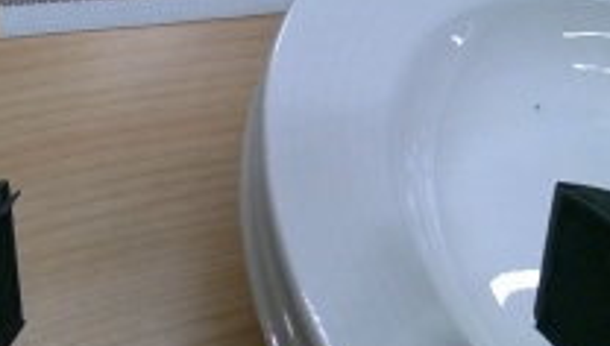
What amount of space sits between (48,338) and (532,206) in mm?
121

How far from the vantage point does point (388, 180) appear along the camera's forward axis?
0.420 feet

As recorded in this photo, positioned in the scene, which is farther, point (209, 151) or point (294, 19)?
point (209, 151)

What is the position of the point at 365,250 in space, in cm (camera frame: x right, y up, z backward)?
(1.0, -1.4, -11.5)

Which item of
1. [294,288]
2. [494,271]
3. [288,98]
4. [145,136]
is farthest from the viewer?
[145,136]

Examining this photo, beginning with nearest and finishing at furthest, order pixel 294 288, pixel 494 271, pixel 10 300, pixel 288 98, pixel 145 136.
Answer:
pixel 10 300, pixel 294 288, pixel 288 98, pixel 494 271, pixel 145 136

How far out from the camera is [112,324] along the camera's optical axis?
0.462 ft

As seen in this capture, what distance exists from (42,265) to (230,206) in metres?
0.050

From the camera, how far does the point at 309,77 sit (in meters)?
0.132

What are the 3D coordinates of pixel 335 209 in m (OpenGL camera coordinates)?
(0.005, -0.007, -0.117)

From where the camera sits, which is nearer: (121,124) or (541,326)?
(541,326)

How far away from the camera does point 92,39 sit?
19.3cm

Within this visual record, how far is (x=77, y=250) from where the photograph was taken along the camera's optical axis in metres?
0.149

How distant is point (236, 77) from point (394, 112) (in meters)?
0.072

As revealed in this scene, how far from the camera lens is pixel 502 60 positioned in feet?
0.587

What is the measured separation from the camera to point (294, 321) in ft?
0.345

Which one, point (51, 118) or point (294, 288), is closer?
point (294, 288)

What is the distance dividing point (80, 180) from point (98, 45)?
2.05 inches

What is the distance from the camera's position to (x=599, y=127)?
189 mm

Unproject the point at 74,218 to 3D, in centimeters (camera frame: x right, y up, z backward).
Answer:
(-5.8, -1.1, -15.4)

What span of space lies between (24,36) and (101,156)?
0.170ft

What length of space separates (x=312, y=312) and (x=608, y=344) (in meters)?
0.041

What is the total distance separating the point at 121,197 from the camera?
0.161 meters
